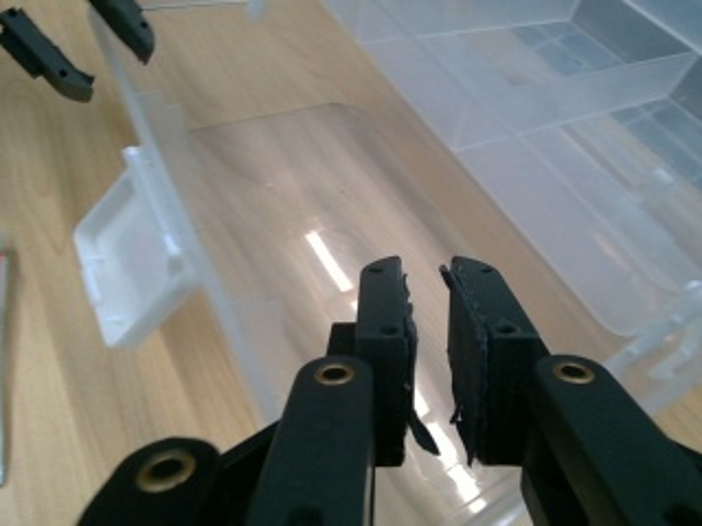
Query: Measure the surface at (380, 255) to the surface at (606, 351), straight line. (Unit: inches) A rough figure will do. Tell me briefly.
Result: I'd say 6in.
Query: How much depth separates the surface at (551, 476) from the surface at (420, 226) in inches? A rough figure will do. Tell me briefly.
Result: It's 10in farther away.
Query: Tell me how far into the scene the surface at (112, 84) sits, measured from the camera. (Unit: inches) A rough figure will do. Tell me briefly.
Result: That's 15in.
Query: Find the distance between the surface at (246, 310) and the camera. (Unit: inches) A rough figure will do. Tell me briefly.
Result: It's about 11in away.
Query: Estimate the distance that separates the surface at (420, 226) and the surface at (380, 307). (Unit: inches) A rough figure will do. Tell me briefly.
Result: 10in
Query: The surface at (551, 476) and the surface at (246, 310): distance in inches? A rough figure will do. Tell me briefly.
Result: About 9in.
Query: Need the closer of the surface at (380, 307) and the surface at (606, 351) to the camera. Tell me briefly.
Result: The surface at (380, 307) sits closer.
